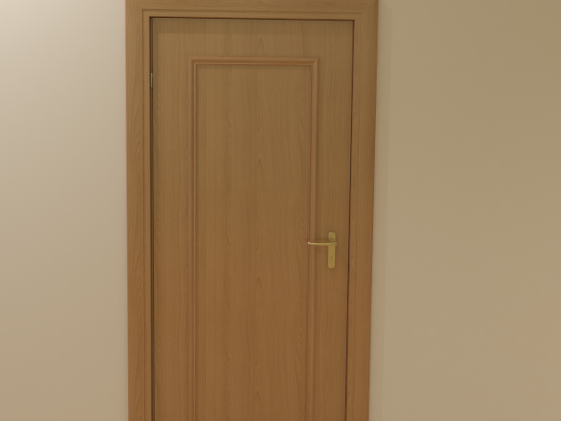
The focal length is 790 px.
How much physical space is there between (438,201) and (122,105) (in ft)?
4.56

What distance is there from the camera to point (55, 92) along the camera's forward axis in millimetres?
3117

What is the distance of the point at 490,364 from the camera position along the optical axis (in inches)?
140

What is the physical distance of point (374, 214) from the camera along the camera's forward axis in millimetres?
3375

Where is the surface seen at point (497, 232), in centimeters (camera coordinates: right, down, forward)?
(94, 9, 346)

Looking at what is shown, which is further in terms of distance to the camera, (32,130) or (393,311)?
(393,311)

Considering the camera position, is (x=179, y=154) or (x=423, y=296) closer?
(x=179, y=154)

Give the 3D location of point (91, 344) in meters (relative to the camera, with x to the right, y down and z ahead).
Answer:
(-0.79, 0.55, 3.30)

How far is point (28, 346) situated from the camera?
3.27 m

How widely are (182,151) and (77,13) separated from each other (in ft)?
2.26

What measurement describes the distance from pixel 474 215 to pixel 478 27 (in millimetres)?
802

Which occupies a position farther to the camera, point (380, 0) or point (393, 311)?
point (393, 311)

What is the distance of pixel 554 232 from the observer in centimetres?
349

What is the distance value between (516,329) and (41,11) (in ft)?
7.96

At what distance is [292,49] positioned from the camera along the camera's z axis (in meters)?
3.22

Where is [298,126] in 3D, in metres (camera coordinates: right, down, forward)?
(0.08, -0.35, 3.28)

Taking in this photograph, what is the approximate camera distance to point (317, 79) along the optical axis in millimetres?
3251

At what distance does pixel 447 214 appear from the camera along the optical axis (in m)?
3.42

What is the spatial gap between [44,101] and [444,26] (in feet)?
5.49

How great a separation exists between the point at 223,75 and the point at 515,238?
4.75 feet

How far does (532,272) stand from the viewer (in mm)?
3510
